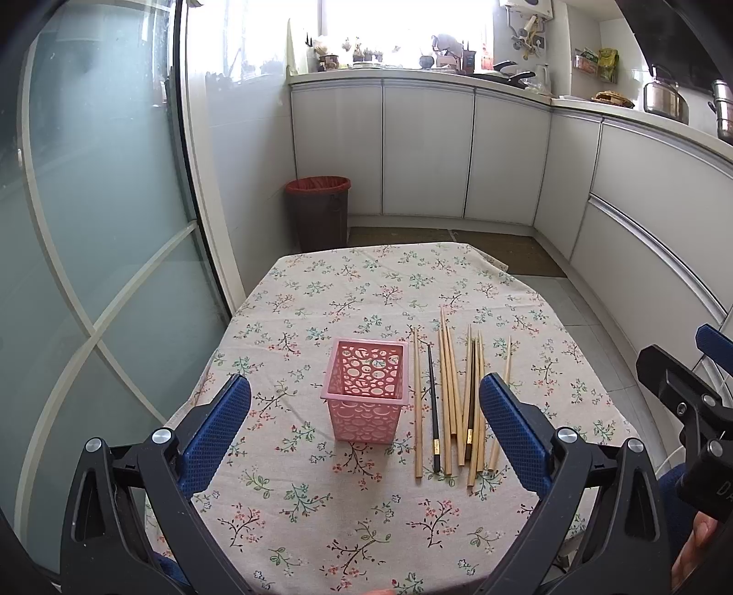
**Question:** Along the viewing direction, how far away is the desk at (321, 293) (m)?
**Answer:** 0.532 m

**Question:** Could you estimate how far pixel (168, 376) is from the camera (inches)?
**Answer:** 12.3 in

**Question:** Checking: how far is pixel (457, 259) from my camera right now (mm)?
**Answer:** 610 mm

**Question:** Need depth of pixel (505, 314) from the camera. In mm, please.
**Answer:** 473 mm

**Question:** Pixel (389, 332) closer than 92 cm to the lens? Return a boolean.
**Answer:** true

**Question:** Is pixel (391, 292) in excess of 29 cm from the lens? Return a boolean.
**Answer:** true

